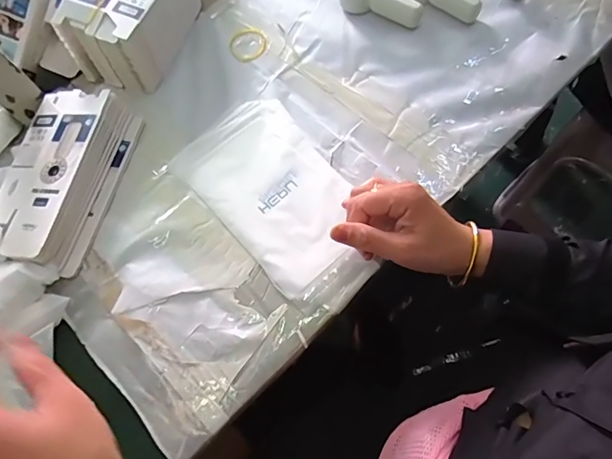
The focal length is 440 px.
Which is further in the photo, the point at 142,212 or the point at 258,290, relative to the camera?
the point at 142,212

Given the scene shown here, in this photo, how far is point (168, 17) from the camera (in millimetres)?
546

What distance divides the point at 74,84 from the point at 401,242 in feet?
1.527

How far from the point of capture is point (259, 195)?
1.574 ft

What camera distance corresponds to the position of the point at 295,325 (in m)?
0.423

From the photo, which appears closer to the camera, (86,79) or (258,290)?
(258,290)

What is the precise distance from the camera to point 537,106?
483mm

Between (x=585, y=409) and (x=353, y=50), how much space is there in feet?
1.476

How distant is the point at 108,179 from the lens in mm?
505

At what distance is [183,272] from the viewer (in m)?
0.460

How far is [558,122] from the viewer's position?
121.0 cm

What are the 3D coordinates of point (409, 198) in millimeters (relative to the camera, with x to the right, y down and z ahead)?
(89, -27, 376)

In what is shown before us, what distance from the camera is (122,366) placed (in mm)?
429

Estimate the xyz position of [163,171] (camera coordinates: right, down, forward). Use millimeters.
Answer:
(-158, -65, 511)

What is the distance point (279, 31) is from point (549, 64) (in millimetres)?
330

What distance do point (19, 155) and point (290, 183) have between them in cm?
29.2

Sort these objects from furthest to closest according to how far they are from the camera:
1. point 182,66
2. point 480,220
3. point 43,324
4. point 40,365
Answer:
point 480,220 > point 182,66 > point 43,324 > point 40,365

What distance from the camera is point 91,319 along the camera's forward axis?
45.2 centimetres

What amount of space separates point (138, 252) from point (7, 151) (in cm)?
21.7

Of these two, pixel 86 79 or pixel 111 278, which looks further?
pixel 86 79

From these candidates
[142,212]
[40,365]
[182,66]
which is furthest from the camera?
[182,66]

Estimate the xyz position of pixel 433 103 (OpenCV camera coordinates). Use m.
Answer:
(0.147, -0.144, 0.498)

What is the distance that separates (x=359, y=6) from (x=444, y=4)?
10.6 cm
